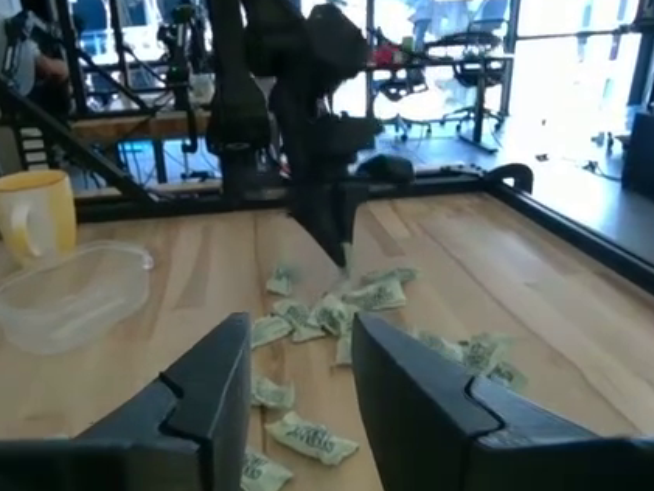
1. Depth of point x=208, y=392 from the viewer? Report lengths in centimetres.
6.9 centimetres, roughly.
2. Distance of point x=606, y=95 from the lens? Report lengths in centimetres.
Roughly 443.7 centimetres from the viewpoint.
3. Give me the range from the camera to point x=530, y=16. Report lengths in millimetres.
Maybe 4322 millimetres.
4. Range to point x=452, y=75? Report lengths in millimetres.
I'd say 4408 millimetres.
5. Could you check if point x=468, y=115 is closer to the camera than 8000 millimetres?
Yes
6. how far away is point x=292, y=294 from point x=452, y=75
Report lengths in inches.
I get 169.7 inches.
